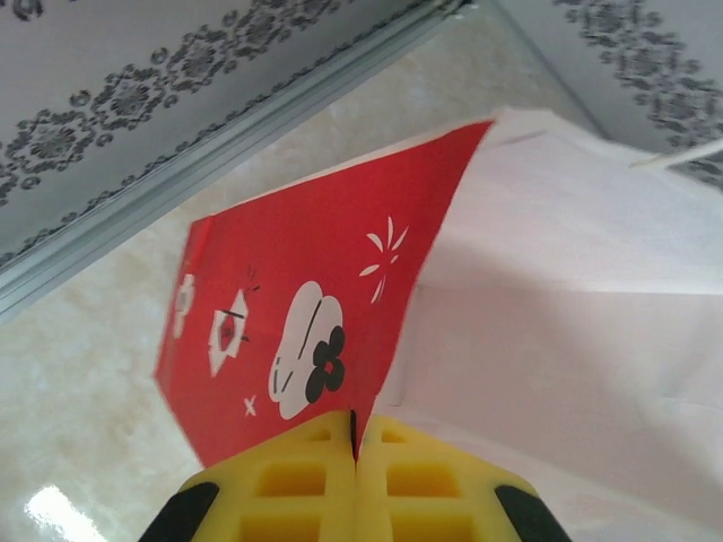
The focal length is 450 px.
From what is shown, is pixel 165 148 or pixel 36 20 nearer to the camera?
pixel 36 20

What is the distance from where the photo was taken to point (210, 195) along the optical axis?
0.39m

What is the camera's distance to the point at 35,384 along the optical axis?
12.93 inches

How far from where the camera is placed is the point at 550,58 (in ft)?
1.72

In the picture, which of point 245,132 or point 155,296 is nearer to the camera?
point 155,296

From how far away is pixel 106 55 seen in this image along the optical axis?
0.27 metres

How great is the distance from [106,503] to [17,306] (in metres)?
0.16

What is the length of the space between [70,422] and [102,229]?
154 millimetres

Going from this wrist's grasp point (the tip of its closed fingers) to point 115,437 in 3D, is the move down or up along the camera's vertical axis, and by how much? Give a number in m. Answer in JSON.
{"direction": "down", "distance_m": 0.090}

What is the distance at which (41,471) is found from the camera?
319mm

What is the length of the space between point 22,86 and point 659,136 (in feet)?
1.93

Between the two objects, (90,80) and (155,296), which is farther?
(155,296)

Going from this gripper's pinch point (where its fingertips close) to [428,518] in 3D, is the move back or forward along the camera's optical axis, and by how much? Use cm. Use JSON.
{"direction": "back", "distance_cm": 3.4}

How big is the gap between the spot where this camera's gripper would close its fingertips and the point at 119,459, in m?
0.32

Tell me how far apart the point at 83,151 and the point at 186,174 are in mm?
87

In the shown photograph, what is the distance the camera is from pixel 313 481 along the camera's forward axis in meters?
0.07

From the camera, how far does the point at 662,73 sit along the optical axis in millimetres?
455

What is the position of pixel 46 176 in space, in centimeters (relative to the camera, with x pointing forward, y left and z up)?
(31.9, 22.3, 7.1)

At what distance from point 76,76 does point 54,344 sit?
0.651 feet

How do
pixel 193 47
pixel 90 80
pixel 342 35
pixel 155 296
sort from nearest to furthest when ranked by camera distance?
pixel 90 80 → pixel 193 47 → pixel 155 296 → pixel 342 35

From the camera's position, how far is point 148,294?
14.24 inches

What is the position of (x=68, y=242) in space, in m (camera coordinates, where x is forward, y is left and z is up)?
(0.360, 0.233, 0.027)

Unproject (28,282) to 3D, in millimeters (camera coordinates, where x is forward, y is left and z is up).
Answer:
(346, 256, -6)

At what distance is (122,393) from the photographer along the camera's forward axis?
34.2 cm

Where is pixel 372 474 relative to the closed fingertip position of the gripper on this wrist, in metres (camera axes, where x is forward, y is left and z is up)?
(-0.026, -0.002, 0.004)

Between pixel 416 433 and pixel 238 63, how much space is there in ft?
1.24

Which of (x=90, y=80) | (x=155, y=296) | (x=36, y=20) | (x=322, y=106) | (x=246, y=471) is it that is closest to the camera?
(x=246, y=471)
